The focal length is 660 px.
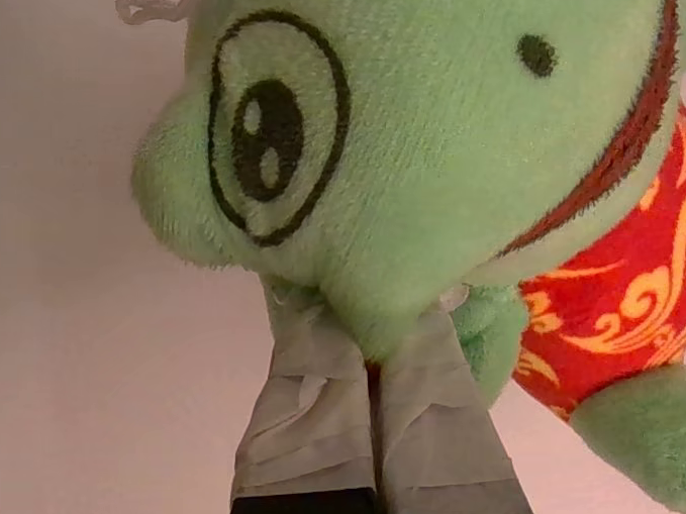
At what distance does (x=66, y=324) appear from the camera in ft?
0.68

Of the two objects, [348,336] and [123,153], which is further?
[123,153]

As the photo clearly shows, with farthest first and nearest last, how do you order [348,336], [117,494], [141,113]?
[141,113] > [117,494] > [348,336]

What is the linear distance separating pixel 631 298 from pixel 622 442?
36mm

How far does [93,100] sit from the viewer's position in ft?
0.80

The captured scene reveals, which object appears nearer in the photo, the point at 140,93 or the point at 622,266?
the point at 622,266

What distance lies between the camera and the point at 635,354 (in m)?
0.16

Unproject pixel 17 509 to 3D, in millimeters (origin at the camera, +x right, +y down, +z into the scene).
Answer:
(-96, 74, 182)

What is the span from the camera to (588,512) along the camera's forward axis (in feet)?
0.80

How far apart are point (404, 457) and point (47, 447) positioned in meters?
0.14

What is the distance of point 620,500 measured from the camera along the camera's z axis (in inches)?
9.92

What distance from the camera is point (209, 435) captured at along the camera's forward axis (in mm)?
209

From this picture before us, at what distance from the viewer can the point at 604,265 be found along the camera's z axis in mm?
142

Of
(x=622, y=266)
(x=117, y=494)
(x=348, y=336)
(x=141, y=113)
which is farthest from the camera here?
(x=141, y=113)

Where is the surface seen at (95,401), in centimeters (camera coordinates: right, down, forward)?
(-7.9, 4.6, 20.2)

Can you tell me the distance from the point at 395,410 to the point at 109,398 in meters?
0.13

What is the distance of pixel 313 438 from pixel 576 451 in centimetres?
19.2

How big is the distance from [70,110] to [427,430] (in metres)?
0.20

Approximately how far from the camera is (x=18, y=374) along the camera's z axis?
19.7 cm

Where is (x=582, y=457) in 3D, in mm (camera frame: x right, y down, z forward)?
(91, 77, 253)

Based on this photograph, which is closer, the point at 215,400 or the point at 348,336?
the point at 348,336

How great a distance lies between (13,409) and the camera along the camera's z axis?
0.631 feet

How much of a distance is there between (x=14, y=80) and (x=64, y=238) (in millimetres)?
66
